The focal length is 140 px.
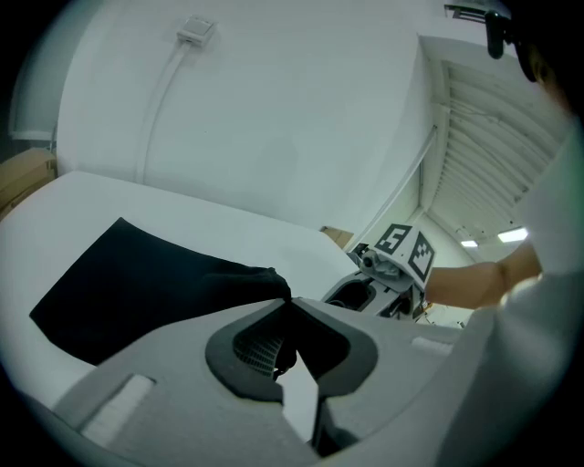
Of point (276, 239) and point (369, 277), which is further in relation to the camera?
point (276, 239)

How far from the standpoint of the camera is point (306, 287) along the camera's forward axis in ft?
1.128

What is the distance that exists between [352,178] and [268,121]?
655mm

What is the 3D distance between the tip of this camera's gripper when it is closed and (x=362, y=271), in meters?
0.156

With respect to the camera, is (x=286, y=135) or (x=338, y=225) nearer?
(x=286, y=135)

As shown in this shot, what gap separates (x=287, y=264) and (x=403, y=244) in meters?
0.296

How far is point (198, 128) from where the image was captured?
12.86 inches

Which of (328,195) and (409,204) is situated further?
(409,204)

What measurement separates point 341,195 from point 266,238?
68.3cm

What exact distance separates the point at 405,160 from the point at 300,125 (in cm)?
129.9

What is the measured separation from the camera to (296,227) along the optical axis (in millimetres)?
639

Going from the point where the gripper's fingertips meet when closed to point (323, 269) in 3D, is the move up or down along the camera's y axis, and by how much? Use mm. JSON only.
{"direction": "down", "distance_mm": 79}

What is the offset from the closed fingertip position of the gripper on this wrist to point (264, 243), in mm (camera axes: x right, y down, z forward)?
(-87, -17, 306)

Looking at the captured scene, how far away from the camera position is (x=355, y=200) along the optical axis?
3.382 ft

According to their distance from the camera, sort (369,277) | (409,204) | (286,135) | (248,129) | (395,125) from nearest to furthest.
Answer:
(369,277) < (248,129) < (286,135) < (395,125) < (409,204)

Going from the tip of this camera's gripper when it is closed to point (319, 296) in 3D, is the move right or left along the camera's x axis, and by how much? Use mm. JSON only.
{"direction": "right", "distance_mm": 71}

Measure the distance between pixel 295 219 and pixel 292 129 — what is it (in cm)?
48.4

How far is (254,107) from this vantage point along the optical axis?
0.361 m

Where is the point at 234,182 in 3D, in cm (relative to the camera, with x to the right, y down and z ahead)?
(-21.7, -19.1, 50.7)

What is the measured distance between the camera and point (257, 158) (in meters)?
0.489

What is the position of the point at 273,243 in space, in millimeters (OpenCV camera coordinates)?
(-53, 41, 435)

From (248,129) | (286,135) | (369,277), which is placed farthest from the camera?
(286,135)

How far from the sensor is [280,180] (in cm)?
60.3

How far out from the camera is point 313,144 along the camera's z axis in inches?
22.02

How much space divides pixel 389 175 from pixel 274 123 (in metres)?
1.178

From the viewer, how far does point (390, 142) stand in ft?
2.602

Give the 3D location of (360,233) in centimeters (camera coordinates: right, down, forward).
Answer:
(85.5, 2.2, 155.5)
